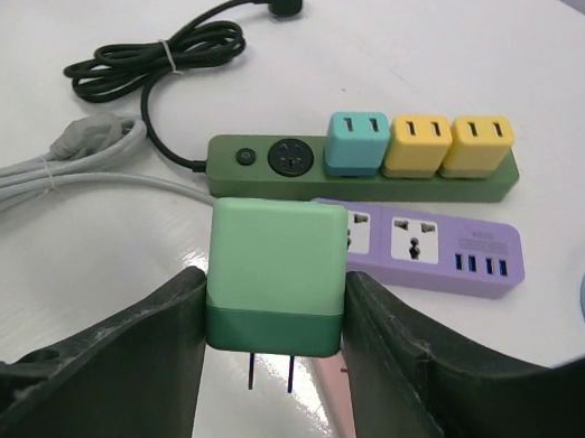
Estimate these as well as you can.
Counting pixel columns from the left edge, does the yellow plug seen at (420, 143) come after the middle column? Yes
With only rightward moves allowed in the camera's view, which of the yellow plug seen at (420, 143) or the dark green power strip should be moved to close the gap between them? The dark green power strip
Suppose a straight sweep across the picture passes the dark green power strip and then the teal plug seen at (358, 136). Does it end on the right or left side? Right
